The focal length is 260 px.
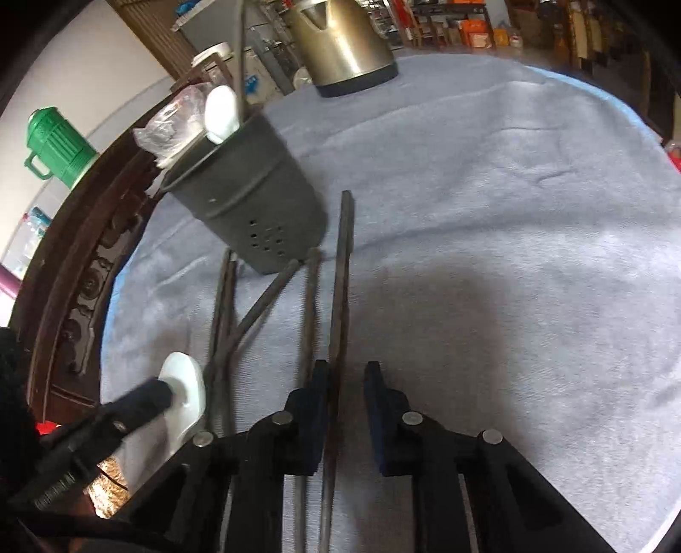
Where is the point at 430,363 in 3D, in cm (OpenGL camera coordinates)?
(4.2, -3.1, -12.0)

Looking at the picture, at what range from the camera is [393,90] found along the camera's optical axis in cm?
28.2

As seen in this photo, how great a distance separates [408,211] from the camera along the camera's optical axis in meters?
0.166

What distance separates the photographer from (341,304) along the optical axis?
15.1cm

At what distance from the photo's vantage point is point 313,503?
0.349 ft

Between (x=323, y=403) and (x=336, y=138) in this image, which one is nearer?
(x=323, y=403)

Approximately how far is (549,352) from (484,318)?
4.0 cm

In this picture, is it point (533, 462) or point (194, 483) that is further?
point (533, 462)

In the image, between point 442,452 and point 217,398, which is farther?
point 217,398

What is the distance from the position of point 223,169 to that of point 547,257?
7.15 inches

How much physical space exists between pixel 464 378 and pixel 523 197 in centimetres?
12.8

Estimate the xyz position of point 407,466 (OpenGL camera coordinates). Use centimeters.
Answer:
(1.9, -5.1, -6.6)

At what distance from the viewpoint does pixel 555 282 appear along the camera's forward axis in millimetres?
108

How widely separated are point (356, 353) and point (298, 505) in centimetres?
9.2

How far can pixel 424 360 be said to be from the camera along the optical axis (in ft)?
0.399

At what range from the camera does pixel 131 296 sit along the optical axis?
0.970 feet

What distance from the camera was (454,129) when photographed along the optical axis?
192mm

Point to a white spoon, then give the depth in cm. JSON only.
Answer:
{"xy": [184, 389], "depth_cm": 12.2}
